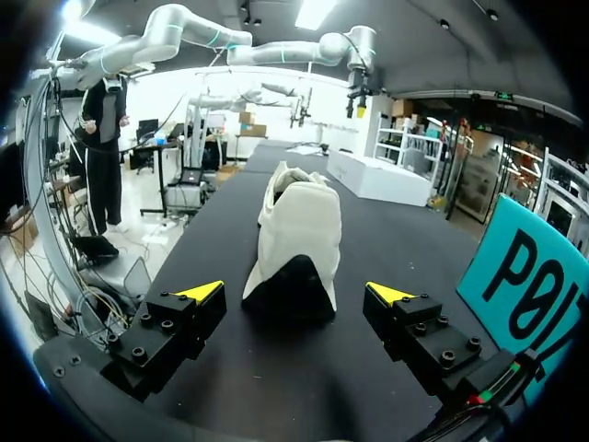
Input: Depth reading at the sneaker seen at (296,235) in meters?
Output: 0.13 metres.
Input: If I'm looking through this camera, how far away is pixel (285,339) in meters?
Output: 0.14 metres.
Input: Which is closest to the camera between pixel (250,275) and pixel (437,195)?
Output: Pixel (250,275).
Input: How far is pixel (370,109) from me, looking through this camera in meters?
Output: 4.30 metres.
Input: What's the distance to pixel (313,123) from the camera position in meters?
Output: 3.91 metres.
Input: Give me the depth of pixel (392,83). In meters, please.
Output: 3.76 metres.
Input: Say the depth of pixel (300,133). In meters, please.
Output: 4.25 metres.
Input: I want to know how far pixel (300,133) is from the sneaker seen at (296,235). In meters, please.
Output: 4.57 metres.
